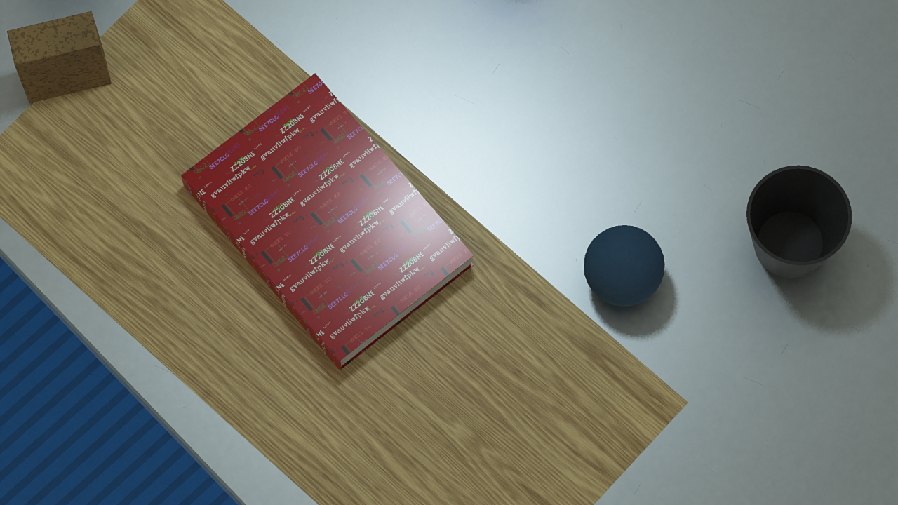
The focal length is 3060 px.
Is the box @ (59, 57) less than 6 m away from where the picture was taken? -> Yes
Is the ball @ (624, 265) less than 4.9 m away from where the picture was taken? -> Yes
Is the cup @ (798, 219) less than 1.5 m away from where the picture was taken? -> No
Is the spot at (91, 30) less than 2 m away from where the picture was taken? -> No
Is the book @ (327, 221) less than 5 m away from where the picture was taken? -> Yes
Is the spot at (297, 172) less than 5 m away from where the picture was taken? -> Yes
